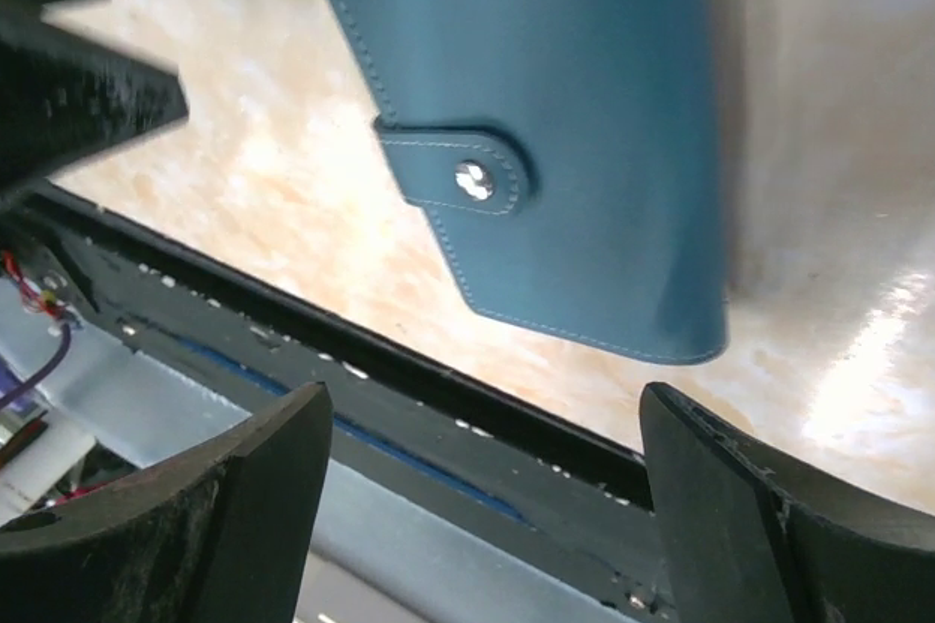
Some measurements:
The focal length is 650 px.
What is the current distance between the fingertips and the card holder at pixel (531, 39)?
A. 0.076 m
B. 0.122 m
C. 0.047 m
A
